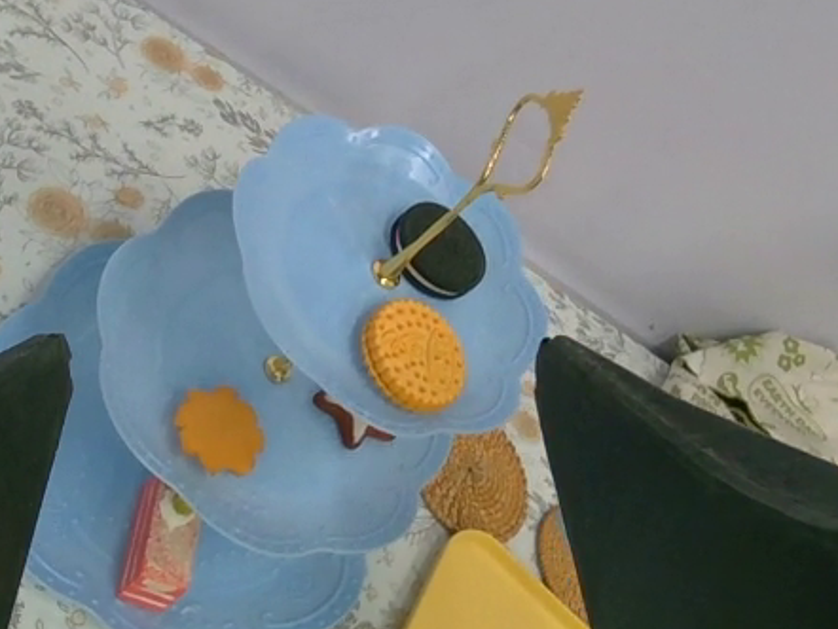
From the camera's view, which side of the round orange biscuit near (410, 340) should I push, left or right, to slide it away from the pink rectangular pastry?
Left
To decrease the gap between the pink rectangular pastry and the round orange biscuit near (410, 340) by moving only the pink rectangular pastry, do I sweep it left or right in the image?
Right
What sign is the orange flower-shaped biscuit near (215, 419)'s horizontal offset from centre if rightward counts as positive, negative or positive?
Negative
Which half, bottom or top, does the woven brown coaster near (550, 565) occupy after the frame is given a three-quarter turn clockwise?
Top
